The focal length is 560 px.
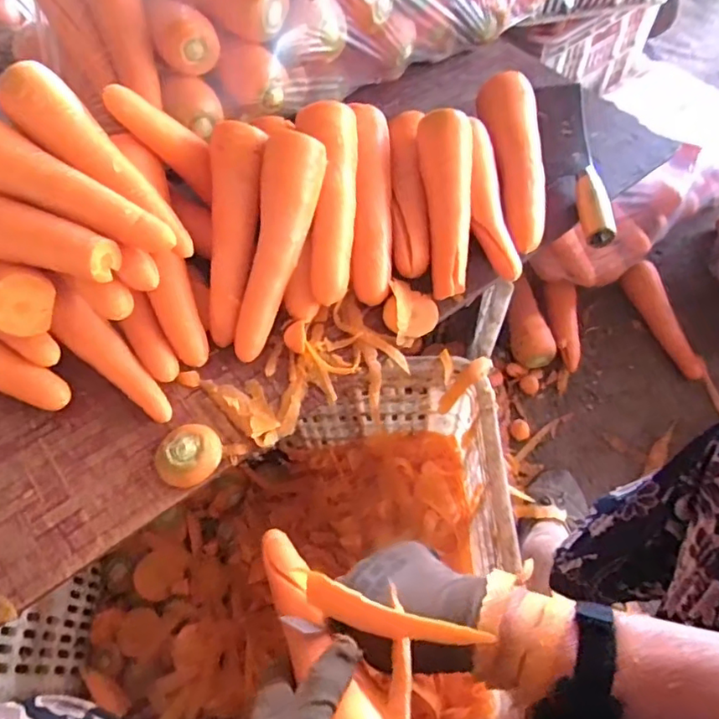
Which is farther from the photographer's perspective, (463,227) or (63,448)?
(463,227)

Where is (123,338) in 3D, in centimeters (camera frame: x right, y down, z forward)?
(-21.4, -1.9, 51.2)

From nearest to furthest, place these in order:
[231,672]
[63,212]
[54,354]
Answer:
1. [63,212]
2. [54,354]
3. [231,672]

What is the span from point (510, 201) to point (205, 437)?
383mm

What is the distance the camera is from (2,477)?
47.8 centimetres

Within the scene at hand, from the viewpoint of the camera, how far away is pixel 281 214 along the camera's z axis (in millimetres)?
510

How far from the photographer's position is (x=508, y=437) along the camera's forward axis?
85.8 cm

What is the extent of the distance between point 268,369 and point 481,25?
0.481m

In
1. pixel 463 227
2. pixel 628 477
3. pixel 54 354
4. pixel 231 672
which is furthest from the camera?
pixel 628 477

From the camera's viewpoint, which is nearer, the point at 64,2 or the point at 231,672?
the point at 64,2

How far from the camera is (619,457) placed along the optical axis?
83.0cm

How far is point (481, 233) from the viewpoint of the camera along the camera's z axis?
574 mm

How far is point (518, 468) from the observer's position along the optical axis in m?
0.814

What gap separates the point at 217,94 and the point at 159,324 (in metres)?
0.245

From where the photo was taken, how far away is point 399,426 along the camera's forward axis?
27.90 inches

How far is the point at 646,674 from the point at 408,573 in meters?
0.155

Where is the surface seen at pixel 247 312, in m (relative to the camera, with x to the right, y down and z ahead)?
(-0.103, -0.044, 0.520)

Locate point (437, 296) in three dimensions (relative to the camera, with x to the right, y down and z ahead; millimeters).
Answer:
(77, -62, 553)

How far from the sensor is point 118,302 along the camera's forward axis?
475 mm

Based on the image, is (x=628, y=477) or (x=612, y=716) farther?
(x=628, y=477)

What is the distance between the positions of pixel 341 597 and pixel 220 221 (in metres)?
0.340

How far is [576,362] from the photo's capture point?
0.886 m

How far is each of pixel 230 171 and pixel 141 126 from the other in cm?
8.6
